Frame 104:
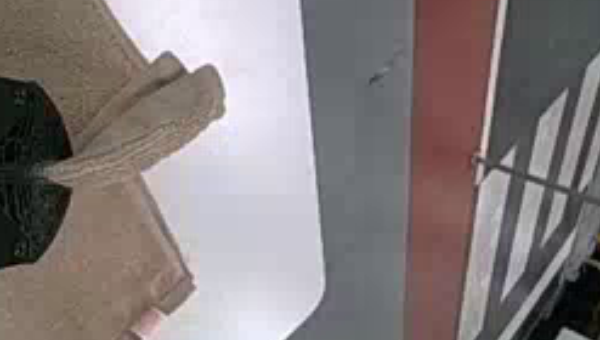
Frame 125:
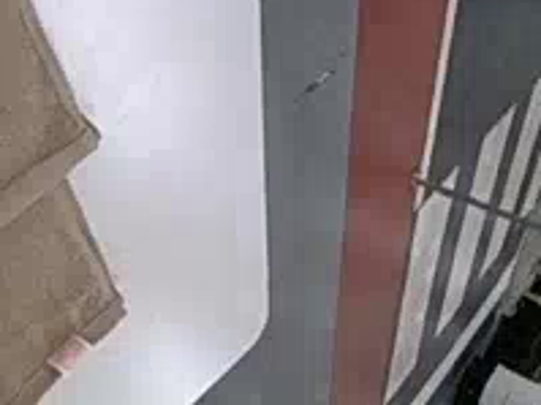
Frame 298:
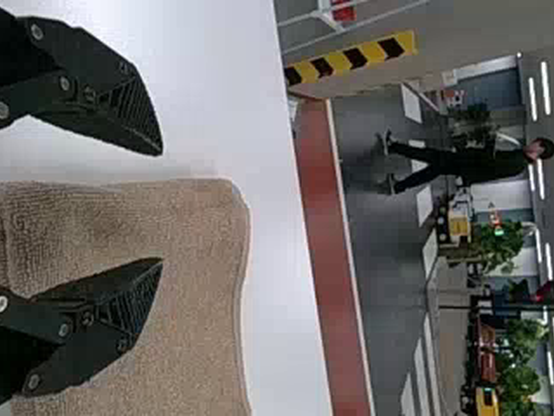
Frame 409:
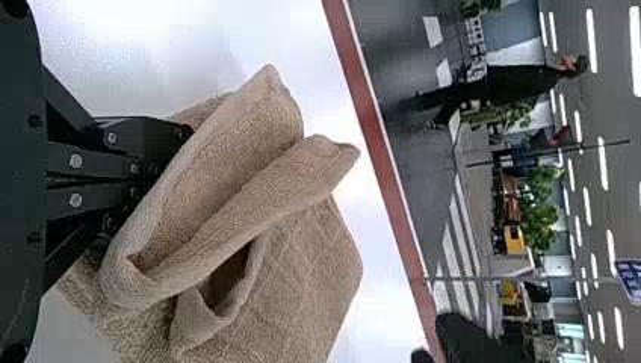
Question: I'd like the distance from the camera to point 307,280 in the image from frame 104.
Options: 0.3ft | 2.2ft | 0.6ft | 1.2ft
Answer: 2.2ft

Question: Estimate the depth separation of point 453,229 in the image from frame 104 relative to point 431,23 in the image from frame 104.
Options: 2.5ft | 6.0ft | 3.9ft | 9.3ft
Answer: 3.9ft

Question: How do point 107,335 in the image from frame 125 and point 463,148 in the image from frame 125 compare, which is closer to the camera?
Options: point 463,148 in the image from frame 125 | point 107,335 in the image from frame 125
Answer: point 107,335 in the image from frame 125

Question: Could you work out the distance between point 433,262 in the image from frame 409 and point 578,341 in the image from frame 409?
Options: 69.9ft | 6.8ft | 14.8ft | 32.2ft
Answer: 32.2ft

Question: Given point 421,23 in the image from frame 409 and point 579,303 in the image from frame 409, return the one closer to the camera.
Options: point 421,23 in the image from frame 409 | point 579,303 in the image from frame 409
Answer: point 421,23 in the image from frame 409

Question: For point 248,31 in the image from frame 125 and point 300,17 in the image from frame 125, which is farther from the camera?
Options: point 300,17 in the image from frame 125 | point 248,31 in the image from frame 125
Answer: point 300,17 in the image from frame 125

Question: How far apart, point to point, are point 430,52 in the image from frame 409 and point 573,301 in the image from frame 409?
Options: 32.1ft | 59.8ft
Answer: 32.1ft

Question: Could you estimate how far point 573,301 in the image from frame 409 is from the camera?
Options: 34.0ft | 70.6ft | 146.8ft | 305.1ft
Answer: 34.0ft

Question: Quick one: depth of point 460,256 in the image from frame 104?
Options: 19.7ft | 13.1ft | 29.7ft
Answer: 13.1ft

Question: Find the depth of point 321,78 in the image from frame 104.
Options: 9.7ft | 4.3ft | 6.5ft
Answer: 6.5ft

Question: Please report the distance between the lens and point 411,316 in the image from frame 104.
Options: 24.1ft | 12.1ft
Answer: 12.1ft

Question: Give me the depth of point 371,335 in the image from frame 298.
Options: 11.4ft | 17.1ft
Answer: 11.4ft

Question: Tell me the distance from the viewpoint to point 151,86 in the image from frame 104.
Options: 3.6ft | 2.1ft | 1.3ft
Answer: 1.3ft

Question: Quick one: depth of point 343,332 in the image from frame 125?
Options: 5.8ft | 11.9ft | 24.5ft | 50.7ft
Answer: 11.9ft

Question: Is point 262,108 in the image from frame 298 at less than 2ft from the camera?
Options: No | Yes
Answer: Yes

